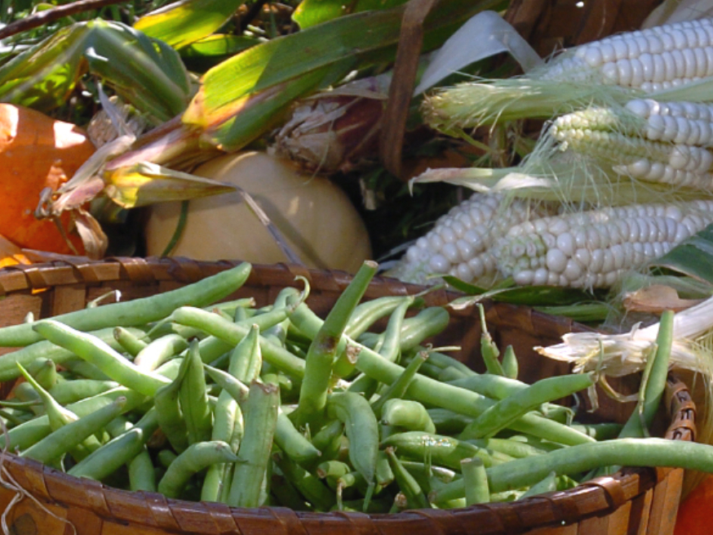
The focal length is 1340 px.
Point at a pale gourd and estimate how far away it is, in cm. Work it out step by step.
Pixel: (281, 200)
Edges: (150, 211), (362, 221)
Apparent span = sqrt((362 - 150)^2 + (221 - 211)^2) = 212 px
True span ≈ 13.7 cm
Distance from the camera = focal length * true span / apparent span = 1340 * 13.7 / 212 = 86.6 cm
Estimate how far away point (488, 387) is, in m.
0.612
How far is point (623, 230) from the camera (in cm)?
74.5
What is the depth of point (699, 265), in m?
0.697
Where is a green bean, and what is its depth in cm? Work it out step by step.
Pixel: (462, 400)
Edges: (356, 363), (591, 441)
Apparent span = sqrt((591 - 356)^2 + (441 - 363)^2) = 248 px
True span ≈ 11.2 cm
Distance from the camera = focal length * true span / apparent span = 1340 * 11.2 / 248 = 60.5 cm
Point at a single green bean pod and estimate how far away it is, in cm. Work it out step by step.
Pixel: (328, 348)
Edges: (300, 423), (365, 261)
Apparent span = sqrt((365 - 300)^2 + (423 - 261)^2) = 175 px
True span ≈ 7.2 cm
Distance from the camera = focal length * true span / apparent span = 1340 * 7.2 / 175 = 55.1 cm
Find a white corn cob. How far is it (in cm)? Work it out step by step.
Pixel: (464, 240)
Edges: (397, 278), (552, 206)
Apparent span = sqrt((552 - 397)^2 + (278 - 206)^2) = 171 px
True span ≈ 10.0 cm
Distance from the camera = focal length * true span / apparent span = 1340 * 10.0 / 171 = 78.4 cm
